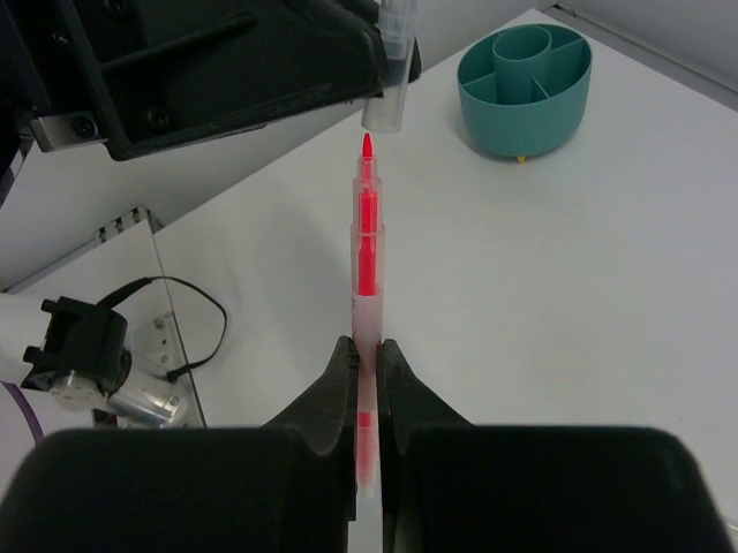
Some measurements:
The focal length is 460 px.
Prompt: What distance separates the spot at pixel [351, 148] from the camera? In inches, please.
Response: Maybe 25.8 in.

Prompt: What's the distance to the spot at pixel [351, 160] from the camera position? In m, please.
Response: It's about 0.641 m away.

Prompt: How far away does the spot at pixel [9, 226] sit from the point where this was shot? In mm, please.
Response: I'd say 663 mm.

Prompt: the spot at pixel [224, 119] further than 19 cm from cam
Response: No.

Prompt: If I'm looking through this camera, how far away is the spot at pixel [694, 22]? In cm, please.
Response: Close to 57.8 cm.

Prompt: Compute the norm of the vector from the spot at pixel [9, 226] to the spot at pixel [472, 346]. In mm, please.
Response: Somewhere around 686 mm.

